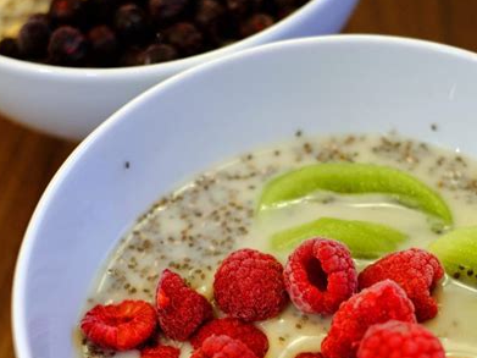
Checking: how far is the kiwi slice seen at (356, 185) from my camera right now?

Around 38.4 cm.

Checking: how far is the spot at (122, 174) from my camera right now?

Around 37.5 cm.

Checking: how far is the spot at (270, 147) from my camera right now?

Around 40.0 cm.

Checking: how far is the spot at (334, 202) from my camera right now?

Around 38.3 cm.

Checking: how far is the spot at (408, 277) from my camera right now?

Around 34.6 cm.

